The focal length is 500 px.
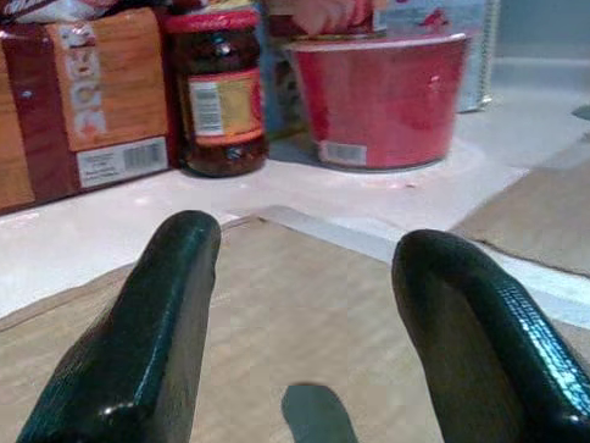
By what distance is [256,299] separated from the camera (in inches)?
7.83

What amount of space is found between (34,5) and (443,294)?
0.985 feet

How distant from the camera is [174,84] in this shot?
1.122 feet

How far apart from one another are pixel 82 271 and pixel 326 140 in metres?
0.186

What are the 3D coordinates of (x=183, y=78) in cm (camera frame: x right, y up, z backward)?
(-7.5, 9.6, -32.7)

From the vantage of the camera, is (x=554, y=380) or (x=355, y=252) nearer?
(x=554, y=380)

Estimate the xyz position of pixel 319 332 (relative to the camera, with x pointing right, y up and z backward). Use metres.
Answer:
(0.009, -0.039, -0.176)

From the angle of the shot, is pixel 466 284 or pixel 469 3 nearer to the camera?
pixel 466 284

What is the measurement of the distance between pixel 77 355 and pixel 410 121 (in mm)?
291

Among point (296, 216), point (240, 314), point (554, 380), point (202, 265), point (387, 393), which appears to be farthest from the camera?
point (296, 216)

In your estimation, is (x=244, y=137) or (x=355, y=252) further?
(x=244, y=137)

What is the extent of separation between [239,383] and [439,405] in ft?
0.259

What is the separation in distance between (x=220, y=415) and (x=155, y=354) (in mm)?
90

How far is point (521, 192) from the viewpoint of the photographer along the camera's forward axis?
0.286 meters

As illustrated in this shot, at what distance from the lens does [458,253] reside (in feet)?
0.282

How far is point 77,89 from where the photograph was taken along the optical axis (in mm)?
304

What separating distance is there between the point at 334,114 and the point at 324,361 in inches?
8.05

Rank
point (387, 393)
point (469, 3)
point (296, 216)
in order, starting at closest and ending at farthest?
point (387, 393)
point (296, 216)
point (469, 3)

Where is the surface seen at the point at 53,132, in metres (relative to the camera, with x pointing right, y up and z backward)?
(-0.153, 0.056, -0.304)

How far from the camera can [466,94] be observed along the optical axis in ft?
1.517

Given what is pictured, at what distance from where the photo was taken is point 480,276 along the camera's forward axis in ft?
0.258

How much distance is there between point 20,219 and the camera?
298 millimetres

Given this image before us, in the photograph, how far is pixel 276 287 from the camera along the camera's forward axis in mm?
206
